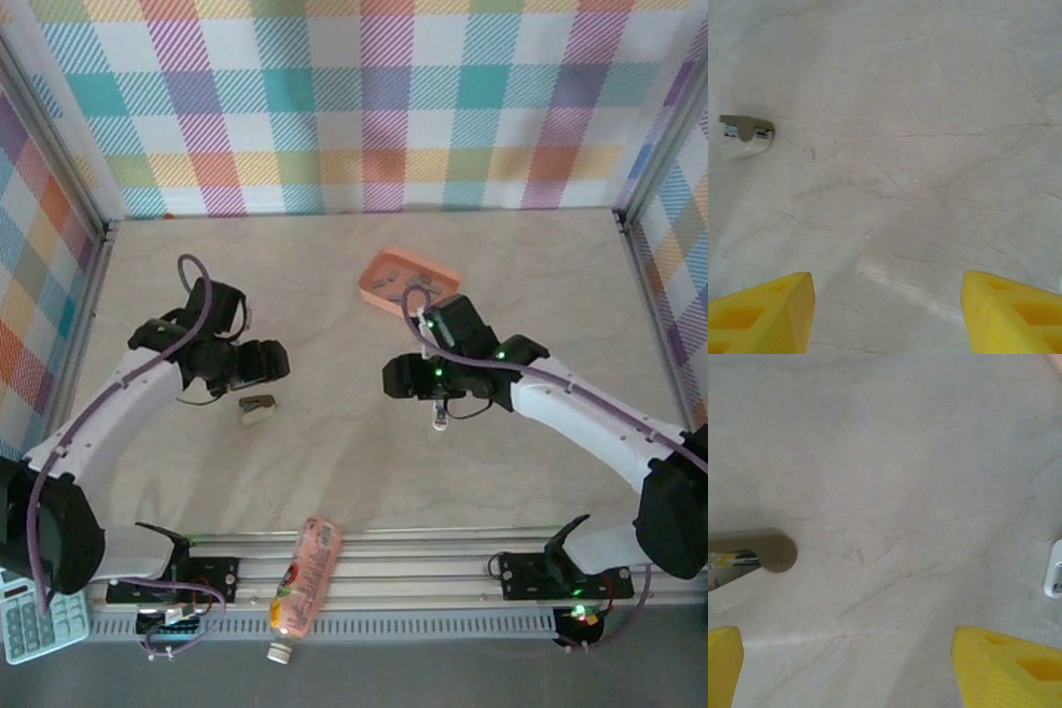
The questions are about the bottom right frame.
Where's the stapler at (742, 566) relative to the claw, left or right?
Relative to my fingers, the stapler at (742, 566) is on my left.
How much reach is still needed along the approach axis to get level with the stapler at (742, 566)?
For the fingertips to be even with the stapler at (742, 566), the arm must advance 9.1 cm.
